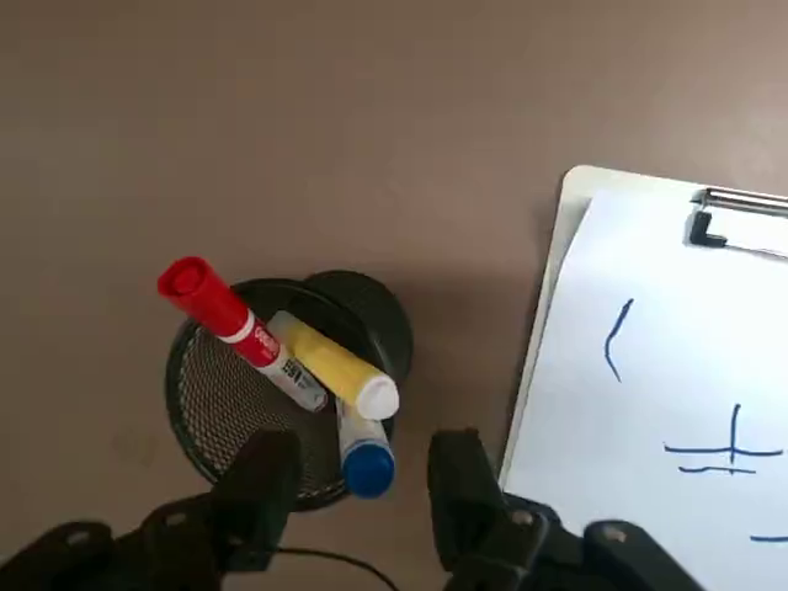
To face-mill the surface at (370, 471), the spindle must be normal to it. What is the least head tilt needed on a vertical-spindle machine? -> 22 degrees
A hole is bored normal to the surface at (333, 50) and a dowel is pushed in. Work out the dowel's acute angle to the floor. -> 90 degrees
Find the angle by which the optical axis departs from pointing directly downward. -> 10 degrees
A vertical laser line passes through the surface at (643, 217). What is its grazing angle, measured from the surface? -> 88 degrees
